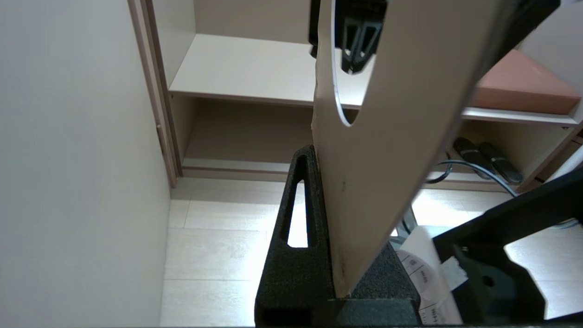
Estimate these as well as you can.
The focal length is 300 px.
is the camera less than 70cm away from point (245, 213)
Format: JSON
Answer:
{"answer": false}
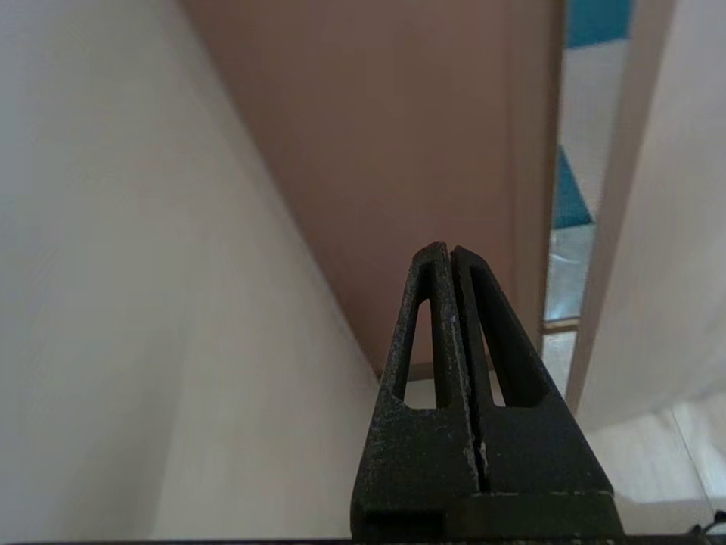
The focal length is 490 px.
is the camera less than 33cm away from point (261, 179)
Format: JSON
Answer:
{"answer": false}
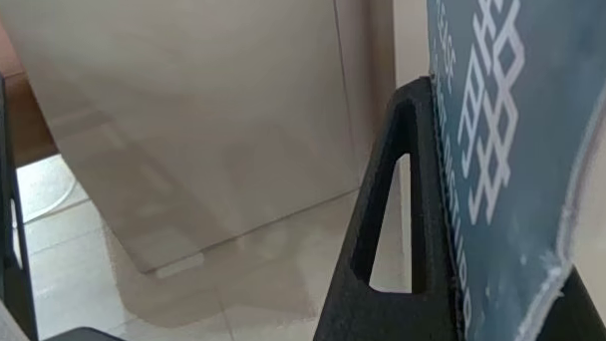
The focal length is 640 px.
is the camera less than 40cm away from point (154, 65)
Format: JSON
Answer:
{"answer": false}
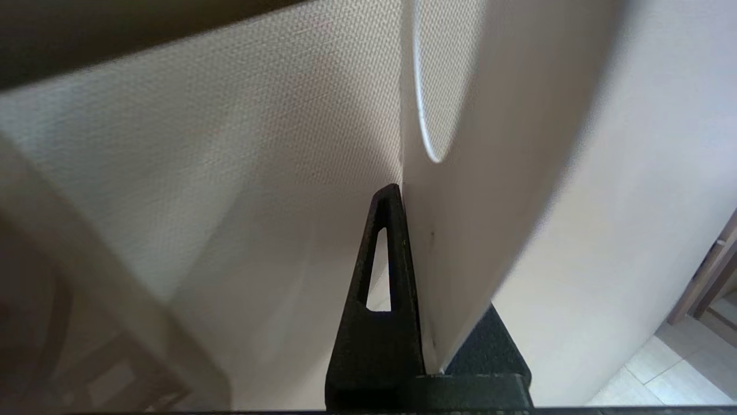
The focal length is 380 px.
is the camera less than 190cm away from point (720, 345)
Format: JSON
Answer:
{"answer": true}
